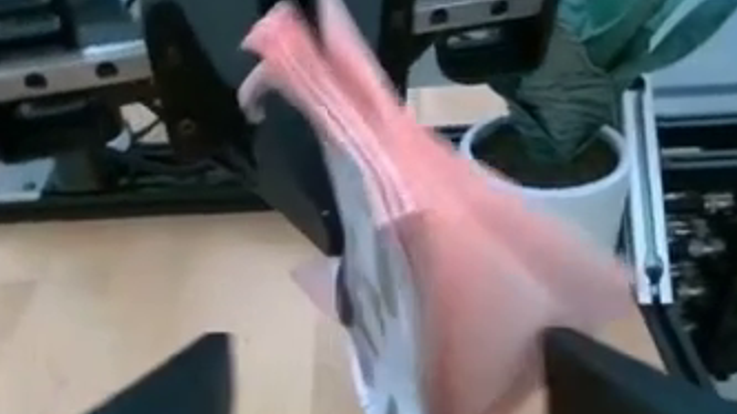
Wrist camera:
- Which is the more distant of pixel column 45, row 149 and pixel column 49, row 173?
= pixel column 49, row 173
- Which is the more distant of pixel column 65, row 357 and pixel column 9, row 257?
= pixel column 9, row 257
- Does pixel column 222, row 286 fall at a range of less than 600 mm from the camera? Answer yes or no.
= yes
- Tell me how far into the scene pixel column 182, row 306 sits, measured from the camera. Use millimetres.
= 432
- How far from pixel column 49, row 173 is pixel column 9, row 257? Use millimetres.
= 75
